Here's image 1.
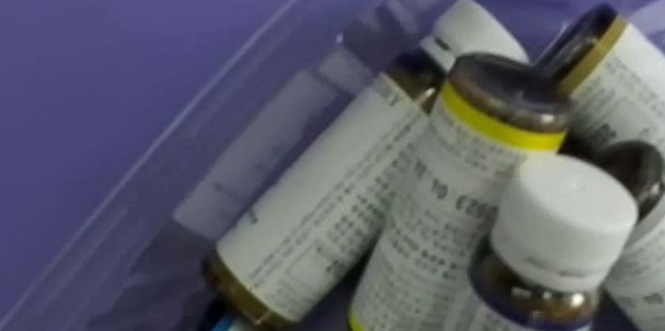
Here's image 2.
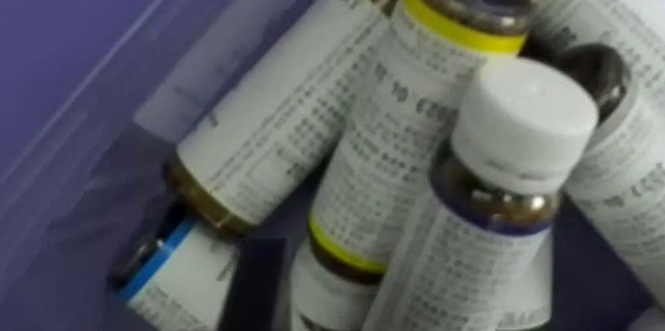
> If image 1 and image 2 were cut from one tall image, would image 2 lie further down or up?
down
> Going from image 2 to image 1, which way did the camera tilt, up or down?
up
